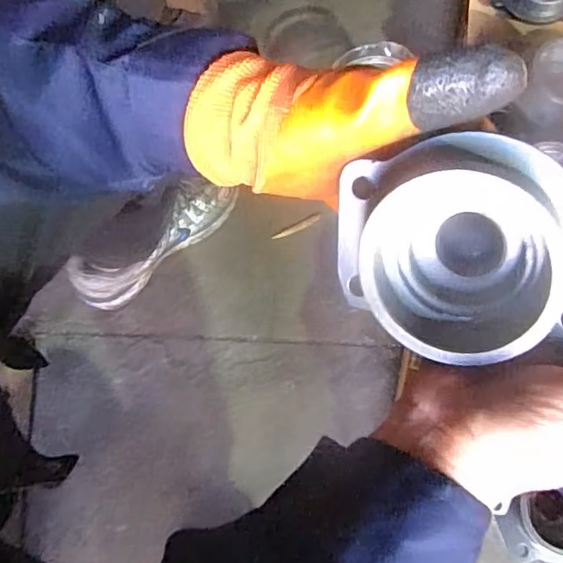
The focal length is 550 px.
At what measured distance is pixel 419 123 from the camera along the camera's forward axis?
8.53 inches

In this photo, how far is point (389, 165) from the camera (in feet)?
0.79

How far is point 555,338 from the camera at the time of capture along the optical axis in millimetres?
235

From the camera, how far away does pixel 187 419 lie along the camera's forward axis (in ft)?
2.57

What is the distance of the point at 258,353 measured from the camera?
0.80 metres

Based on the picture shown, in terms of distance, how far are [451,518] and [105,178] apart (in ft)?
0.76

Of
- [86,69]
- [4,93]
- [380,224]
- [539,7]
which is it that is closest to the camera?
[380,224]

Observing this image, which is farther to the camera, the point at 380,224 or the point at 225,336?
the point at 225,336

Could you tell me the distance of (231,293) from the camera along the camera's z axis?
814mm

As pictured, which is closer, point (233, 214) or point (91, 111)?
point (91, 111)

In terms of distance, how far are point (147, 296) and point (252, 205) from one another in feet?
0.66

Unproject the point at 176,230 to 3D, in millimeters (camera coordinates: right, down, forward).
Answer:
(-142, -74, 783)

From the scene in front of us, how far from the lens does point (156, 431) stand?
0.78 metres

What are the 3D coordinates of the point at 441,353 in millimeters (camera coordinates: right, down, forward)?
(70, 31, 235)

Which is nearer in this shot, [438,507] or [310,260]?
[438,507]

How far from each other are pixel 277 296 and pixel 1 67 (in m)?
0.56

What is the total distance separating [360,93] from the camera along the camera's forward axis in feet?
0.71

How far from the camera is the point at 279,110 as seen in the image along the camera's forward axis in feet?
0.78

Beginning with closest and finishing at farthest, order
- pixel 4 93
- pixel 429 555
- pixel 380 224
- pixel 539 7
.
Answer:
pixel 429 555 < pixel 380 224 < pixel 4 93 < pixel 539 7

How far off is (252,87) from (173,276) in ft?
1.98

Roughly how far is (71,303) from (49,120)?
599 millimetres

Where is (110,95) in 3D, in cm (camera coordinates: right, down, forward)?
(-7.9, -8.9, 26.4)

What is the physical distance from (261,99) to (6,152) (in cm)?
15.4
